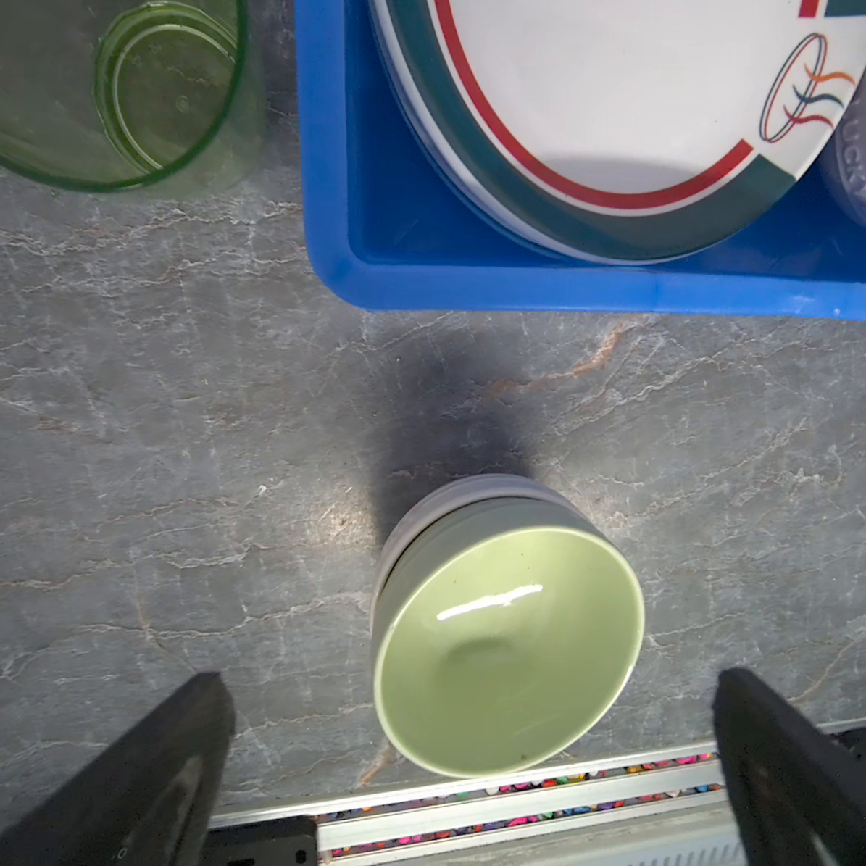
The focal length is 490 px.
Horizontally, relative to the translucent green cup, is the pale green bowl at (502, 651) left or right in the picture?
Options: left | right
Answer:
right
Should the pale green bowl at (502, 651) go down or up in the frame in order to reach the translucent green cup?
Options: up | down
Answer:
up
